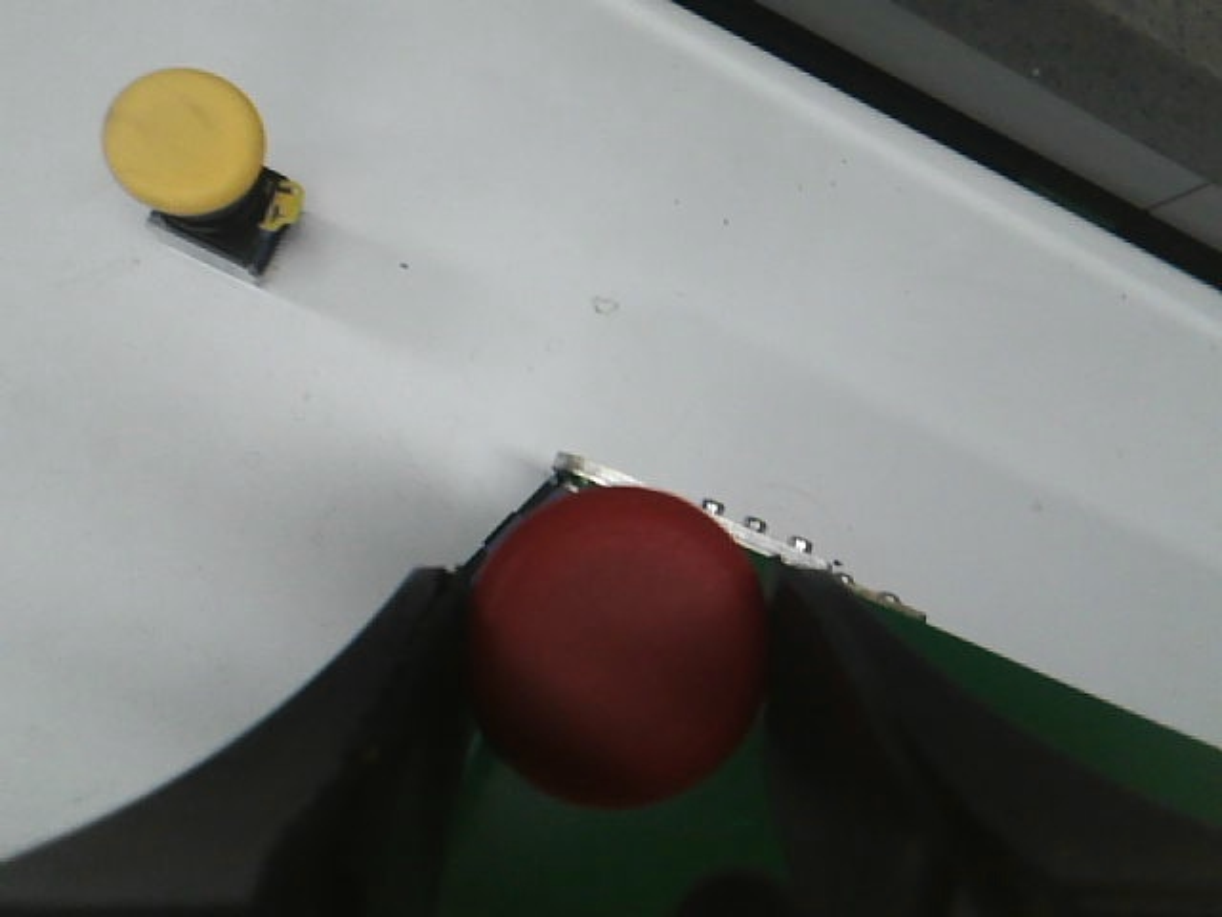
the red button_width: 36 mm
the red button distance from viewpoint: 110 mm
